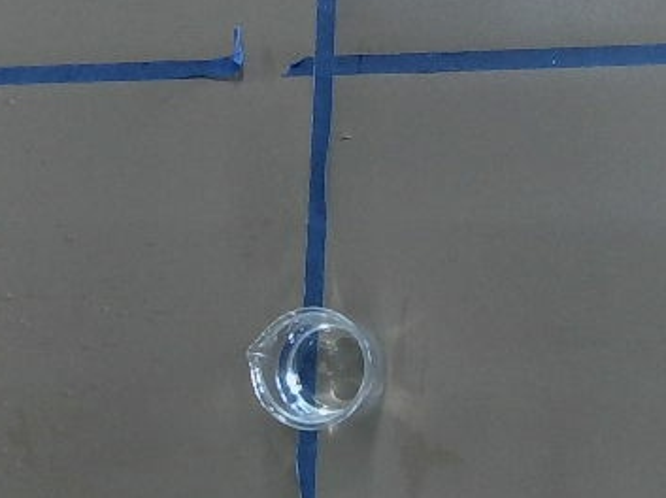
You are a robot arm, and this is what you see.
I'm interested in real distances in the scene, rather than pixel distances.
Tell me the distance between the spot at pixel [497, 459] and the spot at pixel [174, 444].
6.1 inches
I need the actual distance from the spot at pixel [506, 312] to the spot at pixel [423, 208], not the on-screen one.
2.5 inches
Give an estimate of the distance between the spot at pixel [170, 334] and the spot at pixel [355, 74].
6.2 inches
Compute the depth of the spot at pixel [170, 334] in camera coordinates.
17.2 inches
